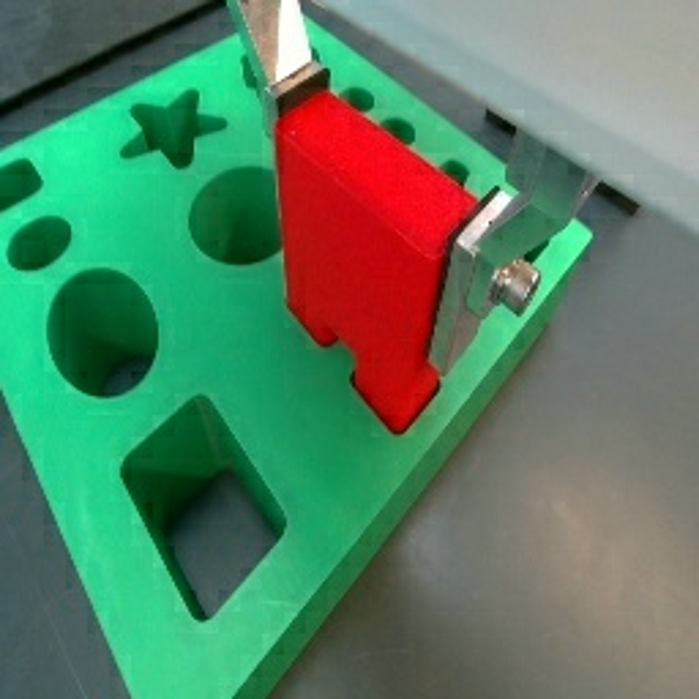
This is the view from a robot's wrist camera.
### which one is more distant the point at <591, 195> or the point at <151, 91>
The point at <591, 195>

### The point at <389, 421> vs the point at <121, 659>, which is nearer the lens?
The point at <121, 659>

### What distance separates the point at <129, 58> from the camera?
Around 351 millimeters

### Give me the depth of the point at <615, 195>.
Around 288 millimeters

